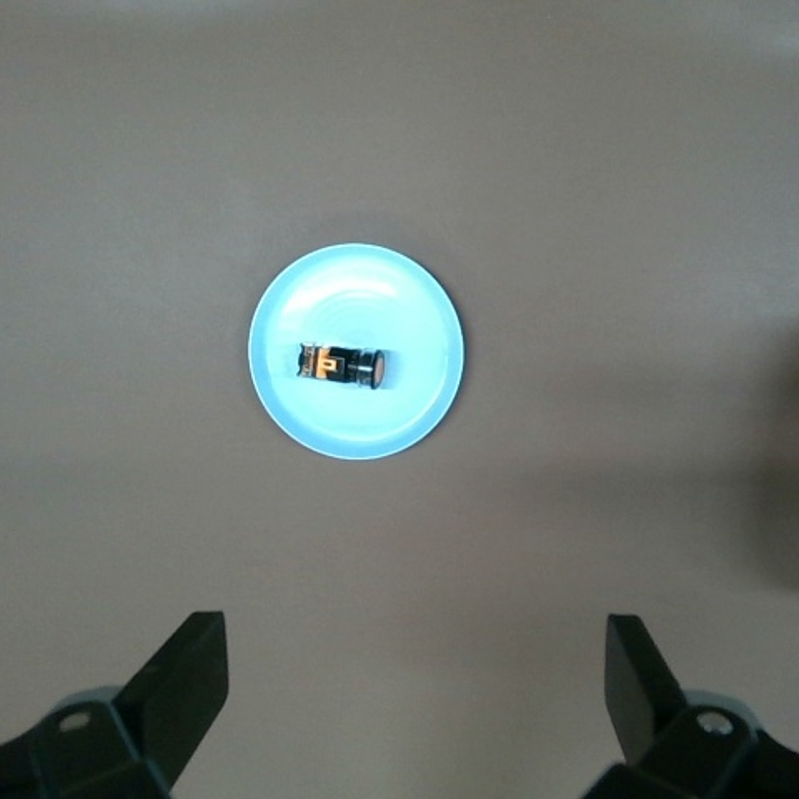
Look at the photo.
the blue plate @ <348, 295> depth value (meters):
0.56
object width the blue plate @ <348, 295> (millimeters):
187
